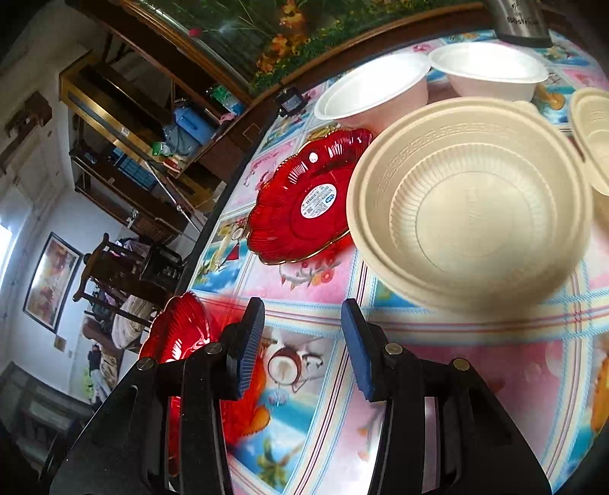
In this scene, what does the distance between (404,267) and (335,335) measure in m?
0.07

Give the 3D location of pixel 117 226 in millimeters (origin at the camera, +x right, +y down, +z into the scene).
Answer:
(-3603, -444, 3535)

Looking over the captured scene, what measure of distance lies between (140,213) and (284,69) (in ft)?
10.65

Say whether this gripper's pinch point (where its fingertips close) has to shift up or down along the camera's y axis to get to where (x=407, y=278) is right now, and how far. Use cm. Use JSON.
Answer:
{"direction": "up", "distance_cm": 2.3}

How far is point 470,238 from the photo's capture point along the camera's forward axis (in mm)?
119

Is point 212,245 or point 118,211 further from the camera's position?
point 118,211

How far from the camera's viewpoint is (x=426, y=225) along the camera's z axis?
0.474 ft

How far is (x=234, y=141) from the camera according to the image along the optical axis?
1328 millimetres

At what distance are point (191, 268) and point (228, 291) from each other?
159mm

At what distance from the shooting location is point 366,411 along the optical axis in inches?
4.25

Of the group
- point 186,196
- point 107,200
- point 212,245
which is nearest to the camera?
point 212,245

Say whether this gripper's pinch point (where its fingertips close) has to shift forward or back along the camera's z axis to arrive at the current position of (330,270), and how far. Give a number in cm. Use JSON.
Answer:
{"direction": "forward", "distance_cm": 5.5}

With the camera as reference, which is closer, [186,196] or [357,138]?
[357,138]

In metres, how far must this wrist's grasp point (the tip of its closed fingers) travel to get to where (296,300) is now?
0.06

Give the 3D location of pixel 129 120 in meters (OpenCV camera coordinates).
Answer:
(-1.512, -1.125, 1.412)

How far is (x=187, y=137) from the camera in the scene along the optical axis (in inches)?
57.04

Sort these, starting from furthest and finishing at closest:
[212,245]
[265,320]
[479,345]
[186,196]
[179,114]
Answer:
1. [186,196]
2. [179,114]
3. [212,245]
4. [265,320]
5. [479,345]

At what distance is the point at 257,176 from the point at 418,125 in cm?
30.0

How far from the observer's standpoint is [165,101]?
1.57 metres

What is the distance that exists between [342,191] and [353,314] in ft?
0.48

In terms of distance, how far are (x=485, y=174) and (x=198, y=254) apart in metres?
0.41

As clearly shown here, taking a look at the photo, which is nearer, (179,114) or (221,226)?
(221,226)

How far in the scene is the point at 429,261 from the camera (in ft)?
0.43

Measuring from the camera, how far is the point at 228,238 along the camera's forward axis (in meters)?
0.33

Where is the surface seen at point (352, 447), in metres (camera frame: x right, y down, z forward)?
(0.030, 0.116, 0.098)

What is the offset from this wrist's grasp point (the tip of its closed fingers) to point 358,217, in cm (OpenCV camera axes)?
(3.1, -5.4, 0.1)

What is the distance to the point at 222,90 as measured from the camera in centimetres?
111.8
